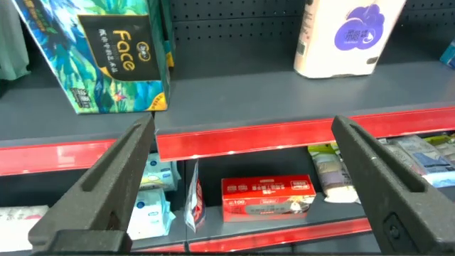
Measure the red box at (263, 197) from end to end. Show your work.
True size ≈ 23.9 cm
Edge pixels: (221, 200), (315, 195)
Size in pixels = √((315 - 221)² + (200 - 195)²) = 94 px
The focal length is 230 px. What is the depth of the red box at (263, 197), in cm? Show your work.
Distance from the camera = focal length × true size / size in pixels = 230 × 23.9 / 94 = 58.5 cm
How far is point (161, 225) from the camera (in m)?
0.60
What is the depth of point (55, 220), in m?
0.07
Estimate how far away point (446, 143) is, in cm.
82.8
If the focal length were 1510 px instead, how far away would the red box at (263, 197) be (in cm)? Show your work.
Distance from the camera = focal length × true size / size in pixels = 1510 × 23.9 / 94 = 383.9 cm
